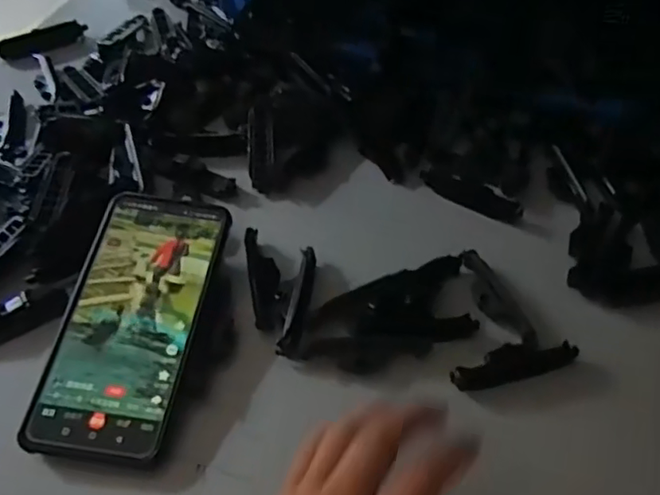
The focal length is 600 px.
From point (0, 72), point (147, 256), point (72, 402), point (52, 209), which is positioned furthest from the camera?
point (0, 72)

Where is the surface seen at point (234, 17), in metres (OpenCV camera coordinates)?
(-0.085, -0.208, 0.560)

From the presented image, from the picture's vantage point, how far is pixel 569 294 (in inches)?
15.72

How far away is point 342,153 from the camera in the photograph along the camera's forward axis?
0.491 metres

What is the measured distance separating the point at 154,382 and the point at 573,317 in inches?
10.46

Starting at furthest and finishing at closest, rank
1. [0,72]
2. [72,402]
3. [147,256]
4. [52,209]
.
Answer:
[0,72] → [52,209] → [147,256] → [72,402]

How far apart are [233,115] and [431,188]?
185 millimetres

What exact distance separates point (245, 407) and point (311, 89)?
0.887ft

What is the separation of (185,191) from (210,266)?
4.01 inches

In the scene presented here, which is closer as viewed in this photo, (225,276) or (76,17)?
(225,276)

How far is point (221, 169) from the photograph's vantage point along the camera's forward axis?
1.576ft

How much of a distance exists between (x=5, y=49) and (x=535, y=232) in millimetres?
500

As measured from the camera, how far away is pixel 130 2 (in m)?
0.655

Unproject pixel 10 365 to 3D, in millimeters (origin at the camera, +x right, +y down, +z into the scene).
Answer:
(-199, 74, 398)

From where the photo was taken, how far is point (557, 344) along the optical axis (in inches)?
14.56

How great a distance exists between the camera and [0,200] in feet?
1.536

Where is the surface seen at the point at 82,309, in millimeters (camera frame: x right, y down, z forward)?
(-150, 38, 384)

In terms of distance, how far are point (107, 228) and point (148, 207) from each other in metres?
0.030

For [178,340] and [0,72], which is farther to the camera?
[0,72]

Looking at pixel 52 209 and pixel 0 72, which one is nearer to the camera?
pixel 52 209

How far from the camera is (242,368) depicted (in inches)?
15.05

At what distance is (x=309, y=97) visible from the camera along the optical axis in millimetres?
508

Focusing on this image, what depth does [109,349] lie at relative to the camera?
37.3cm
